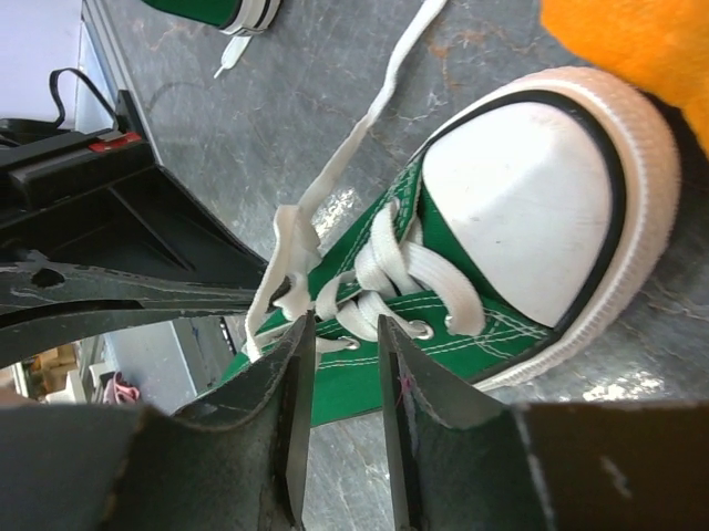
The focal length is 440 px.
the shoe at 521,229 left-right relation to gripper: right
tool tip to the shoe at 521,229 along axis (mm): 8
